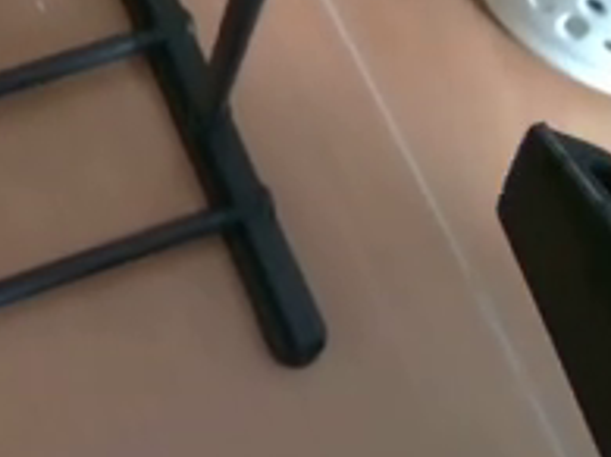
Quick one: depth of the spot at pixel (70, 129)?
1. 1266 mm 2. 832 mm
2. 832 mm
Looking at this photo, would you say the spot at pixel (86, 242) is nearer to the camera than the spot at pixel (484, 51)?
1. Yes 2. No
1. Yes
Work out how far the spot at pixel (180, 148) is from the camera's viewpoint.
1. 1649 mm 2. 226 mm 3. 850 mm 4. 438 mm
3. 850 mm
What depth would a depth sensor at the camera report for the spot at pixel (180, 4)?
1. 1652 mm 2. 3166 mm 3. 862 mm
3. 862 mm
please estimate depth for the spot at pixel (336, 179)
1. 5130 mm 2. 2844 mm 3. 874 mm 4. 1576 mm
3. 874 mm
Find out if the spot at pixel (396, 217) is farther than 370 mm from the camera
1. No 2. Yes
2. Yes
